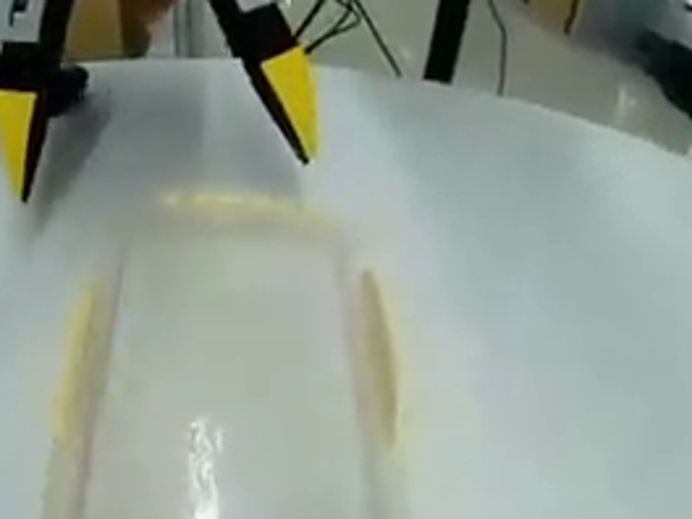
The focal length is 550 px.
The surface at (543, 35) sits 391.9 cm from the camera.
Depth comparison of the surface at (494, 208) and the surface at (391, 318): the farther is the surface at (494, 208).
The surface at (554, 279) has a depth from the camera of 27.9 cm.
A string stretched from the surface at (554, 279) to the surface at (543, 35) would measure 433.1 cm.
